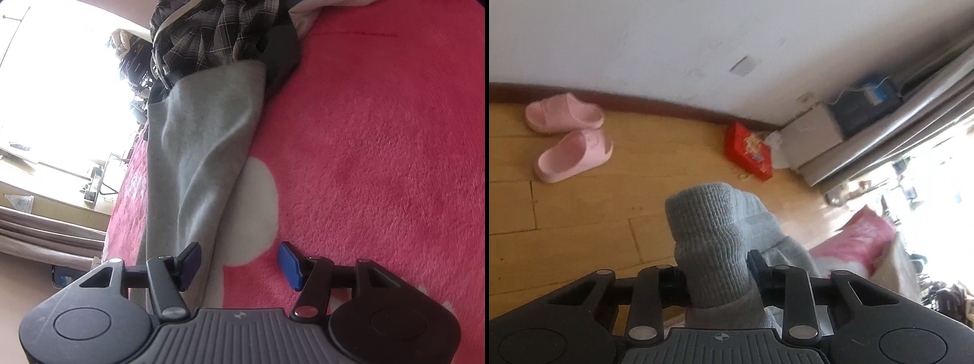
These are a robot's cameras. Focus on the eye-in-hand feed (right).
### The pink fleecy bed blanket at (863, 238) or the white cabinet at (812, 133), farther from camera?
Of the pink fleecy bed blanket at (863, 238) and the white cabinet at (812, 133), the camera is farther from the white cabinet.

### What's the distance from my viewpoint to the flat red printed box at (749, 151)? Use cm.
From where the picture was taken, the flat red printed box at (749, 151) is about 115 centimetres away.

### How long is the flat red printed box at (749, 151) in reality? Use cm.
The true length of the flat red printed box at (749, 151), not its pixel size, is 27 centimetres.

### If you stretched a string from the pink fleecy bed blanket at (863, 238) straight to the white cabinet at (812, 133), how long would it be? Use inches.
Between the pink fleecy bed blanket at (863, 238) and the white cabinet at (812, 133), the distance is 39 inches.

